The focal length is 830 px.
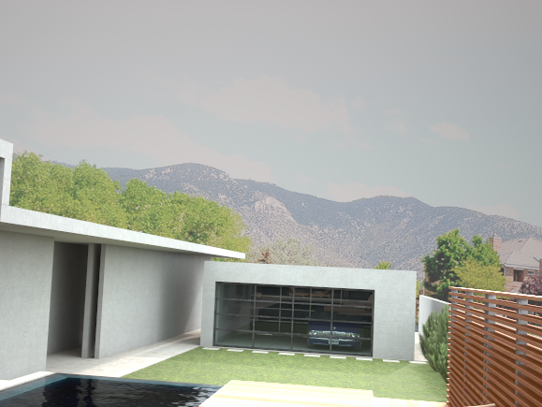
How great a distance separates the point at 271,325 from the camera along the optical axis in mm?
26916

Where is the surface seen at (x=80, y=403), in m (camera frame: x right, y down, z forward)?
(-2.49, 2.61, 10.66)

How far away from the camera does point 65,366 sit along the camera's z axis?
1919 cm

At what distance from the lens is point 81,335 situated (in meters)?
24.2

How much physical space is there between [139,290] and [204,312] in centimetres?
298

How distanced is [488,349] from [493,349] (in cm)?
8

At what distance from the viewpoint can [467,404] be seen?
1025 centimetres

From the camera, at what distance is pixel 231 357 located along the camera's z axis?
2378 cm

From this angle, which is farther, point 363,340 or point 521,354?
point 363,340

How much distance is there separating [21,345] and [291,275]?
1203 cm

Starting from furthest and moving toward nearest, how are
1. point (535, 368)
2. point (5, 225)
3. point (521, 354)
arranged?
point (5, 225) → point (521, 354) → point (535, 368)

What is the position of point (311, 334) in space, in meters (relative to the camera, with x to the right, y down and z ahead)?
(1.27, 4.20, 26.74)

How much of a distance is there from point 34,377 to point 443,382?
37.6 ft

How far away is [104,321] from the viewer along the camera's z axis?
21558mm

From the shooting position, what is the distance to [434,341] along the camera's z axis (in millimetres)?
21765

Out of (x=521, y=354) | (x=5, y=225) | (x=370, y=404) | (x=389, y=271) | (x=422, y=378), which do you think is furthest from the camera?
(x=389, y=271)

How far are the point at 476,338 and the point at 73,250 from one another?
51.8ft

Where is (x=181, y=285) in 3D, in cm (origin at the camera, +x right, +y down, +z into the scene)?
(-337, 308, 3079)

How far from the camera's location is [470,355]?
10.1m

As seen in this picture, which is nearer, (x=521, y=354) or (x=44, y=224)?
(x=521, y=354)

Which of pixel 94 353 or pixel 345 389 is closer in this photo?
pixel 345 389

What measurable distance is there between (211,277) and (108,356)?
6.03 meters

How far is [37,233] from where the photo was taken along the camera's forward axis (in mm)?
15911
